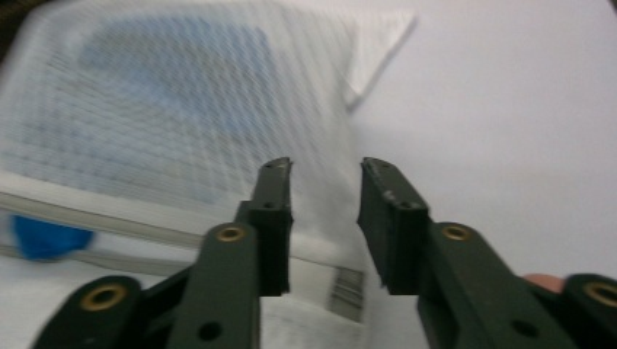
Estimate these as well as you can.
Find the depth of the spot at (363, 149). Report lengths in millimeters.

That's 161mm.

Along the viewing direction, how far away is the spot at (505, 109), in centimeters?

Roughly 15.5cm from the viewpoint.

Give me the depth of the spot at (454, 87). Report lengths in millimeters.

It's roughly 172mm from the lens.

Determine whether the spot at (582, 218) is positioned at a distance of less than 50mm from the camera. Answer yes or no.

No

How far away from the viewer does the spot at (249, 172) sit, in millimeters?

Roughly 162mm.

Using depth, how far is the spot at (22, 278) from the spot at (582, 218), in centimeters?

~24.6cm

